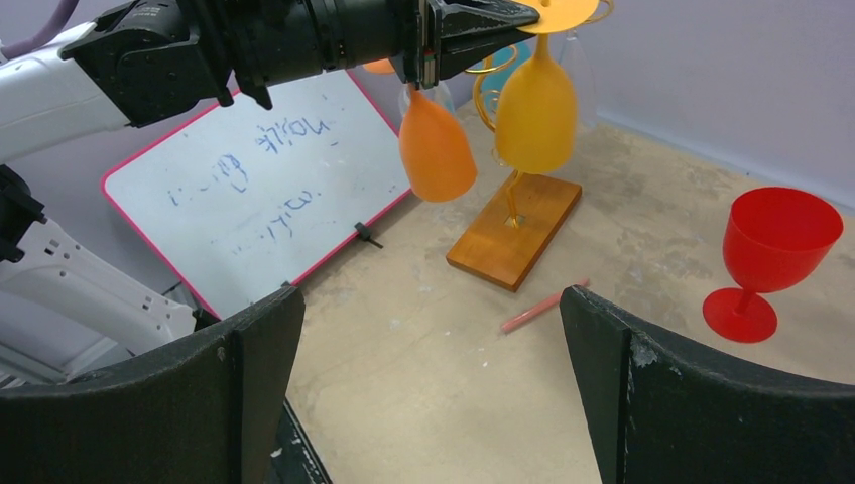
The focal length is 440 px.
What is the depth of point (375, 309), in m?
0.666
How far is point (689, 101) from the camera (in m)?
0.670
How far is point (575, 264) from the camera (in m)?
0.621
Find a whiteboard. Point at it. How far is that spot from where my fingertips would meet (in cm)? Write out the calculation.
Where the fingertips would meet: at (430, 293), depth ≈ 15.0 cm
Whiteboard: at (244, 196), depth ≈ 68.5 cm
Forward = object depth - fingertip depth = 68.5 - 15.0 = 53.5 cm
Right of the fingertips ≈ -29.8 cm
Down from the fingertips ≈ -9.8 cm
Total distance = √(forward² + right² + down²) = √(53.5² + (-29.8)² + (-9.8)²) = 62.0 cm
